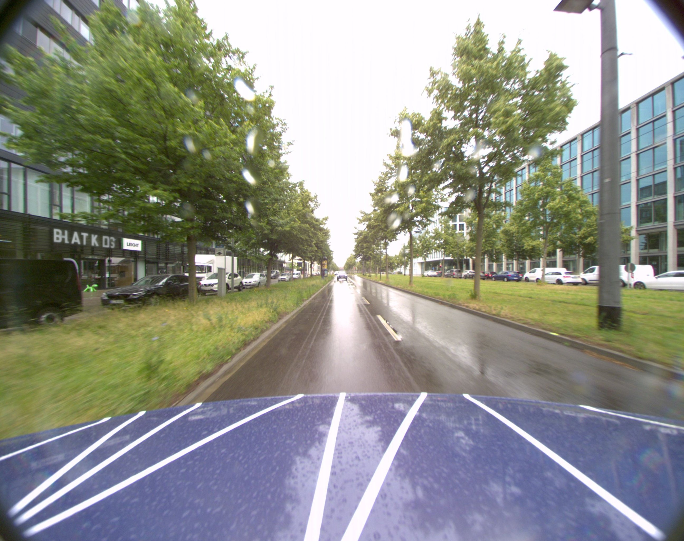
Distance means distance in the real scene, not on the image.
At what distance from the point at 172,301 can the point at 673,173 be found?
52.3 metres

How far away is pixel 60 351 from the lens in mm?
3995

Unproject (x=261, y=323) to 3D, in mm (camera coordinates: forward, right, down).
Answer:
(6798, -2318, 1410)

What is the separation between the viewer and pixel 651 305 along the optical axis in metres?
8.57

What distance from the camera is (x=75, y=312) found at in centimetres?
636

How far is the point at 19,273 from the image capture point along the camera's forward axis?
593 cm

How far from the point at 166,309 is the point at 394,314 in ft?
25.1

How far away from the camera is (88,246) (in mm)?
17574

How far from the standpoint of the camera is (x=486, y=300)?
10787mm

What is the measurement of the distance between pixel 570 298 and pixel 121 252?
111ft

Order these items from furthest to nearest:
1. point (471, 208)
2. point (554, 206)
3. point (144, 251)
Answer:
point (144, 251) → point (554, 206) → point (471, 208)

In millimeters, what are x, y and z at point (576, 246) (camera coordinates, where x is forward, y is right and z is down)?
(29706, 28880, -3342)

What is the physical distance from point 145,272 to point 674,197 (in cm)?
6052

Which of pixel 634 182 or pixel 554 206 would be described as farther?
pixel 634 182

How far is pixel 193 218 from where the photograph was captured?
7.67 metres

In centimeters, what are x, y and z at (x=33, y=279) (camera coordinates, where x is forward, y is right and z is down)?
(620, -801, 15)

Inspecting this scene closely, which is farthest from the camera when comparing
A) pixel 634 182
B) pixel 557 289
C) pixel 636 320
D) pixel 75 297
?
pixel 634 182

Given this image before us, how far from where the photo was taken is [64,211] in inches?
673

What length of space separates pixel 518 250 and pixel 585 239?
379 inches

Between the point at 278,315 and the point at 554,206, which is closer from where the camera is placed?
the point at 278,315

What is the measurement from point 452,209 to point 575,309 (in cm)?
588

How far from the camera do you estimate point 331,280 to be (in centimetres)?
3939
